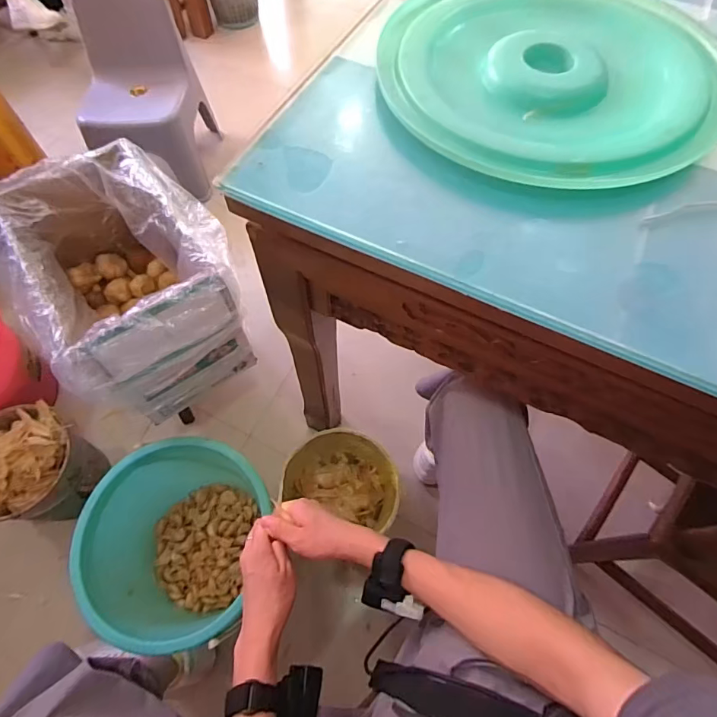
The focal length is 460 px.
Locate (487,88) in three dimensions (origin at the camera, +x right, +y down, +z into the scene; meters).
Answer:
(0.138, -0.290, 0.483)

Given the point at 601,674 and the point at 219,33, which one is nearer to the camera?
the point at 601,674

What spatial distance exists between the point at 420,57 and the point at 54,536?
1.164 m

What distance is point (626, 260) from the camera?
395mm

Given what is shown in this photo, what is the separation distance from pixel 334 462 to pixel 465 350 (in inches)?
21.65

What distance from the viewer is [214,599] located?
89.6 centimetres

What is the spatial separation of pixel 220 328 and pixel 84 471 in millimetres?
468

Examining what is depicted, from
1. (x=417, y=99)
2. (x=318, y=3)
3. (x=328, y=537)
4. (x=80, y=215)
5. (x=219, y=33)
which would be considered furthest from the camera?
(x=318, y=3)

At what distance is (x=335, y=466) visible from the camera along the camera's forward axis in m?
0.960

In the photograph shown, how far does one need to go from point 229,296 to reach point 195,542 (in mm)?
522

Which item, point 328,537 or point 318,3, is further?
point 318,3

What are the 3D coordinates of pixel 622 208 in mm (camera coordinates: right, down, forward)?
(239, -137, 418)

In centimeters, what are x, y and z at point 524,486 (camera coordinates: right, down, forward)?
(18.6, 14.4, 52.6)

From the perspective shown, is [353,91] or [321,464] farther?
[321,464]

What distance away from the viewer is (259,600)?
20.79 inches

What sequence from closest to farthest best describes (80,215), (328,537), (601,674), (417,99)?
(601,674), (417,99), (328,537), (80,215)

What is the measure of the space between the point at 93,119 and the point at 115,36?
23.4 centimetres

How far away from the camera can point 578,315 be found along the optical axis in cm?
37.7

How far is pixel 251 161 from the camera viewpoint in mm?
444

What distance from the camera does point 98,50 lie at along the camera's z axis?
1217mm

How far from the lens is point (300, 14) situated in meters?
2.157

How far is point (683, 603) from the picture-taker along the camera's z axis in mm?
966

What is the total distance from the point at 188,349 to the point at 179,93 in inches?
35.60
